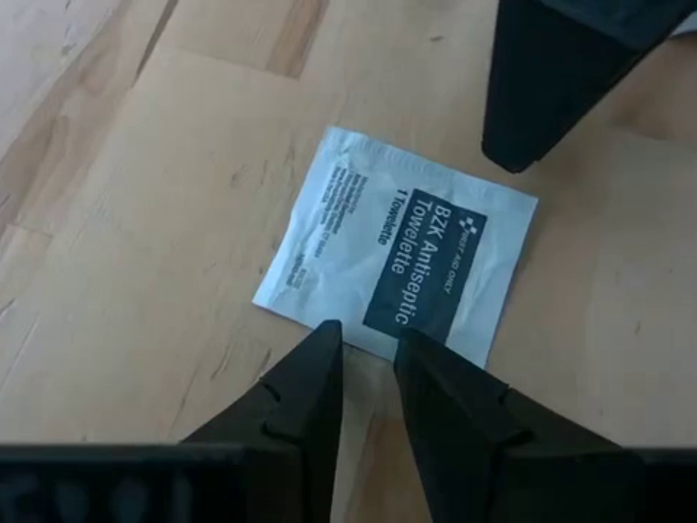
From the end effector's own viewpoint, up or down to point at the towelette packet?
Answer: Up
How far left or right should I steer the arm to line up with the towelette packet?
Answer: Right 0.6 centimetres
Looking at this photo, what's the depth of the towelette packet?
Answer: 10.7 centimetres
